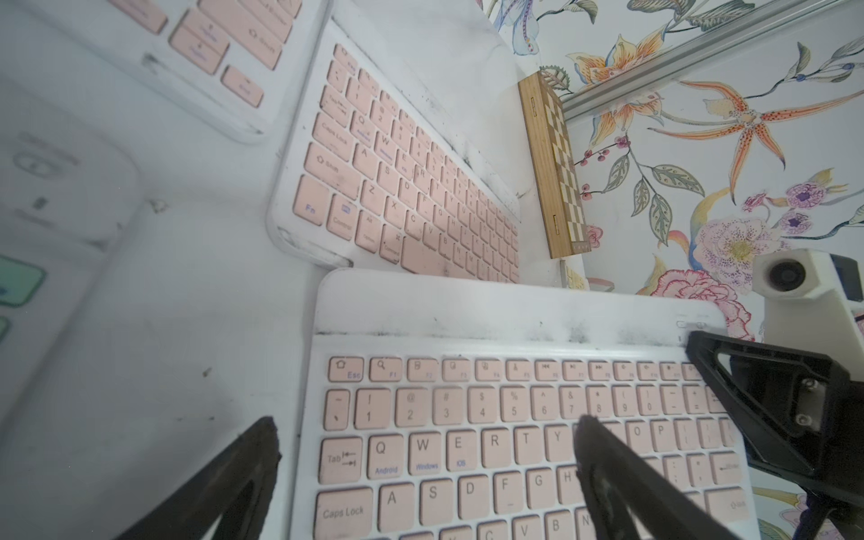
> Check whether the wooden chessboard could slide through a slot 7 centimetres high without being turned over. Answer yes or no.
yes
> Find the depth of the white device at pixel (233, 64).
11.6 centimetres
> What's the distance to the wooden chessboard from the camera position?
40.3 centimetres
